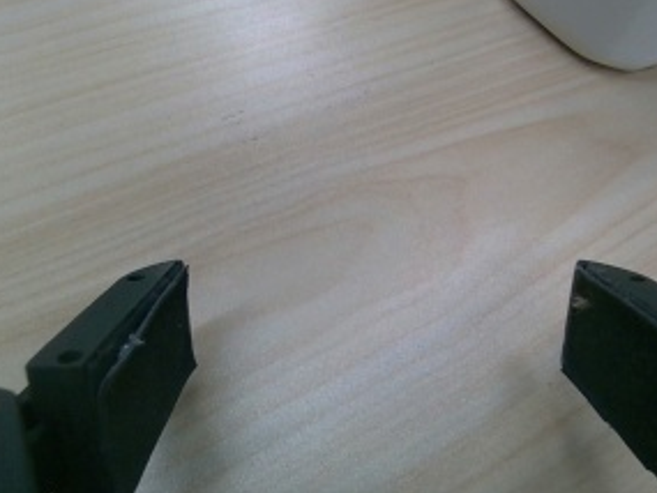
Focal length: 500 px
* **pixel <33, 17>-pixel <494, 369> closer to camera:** pixel <494, 369>
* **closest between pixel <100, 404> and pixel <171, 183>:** pixel <100, 404>
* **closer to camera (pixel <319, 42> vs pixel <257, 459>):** pixel <257, 459>
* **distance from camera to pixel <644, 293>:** 3.1 inches
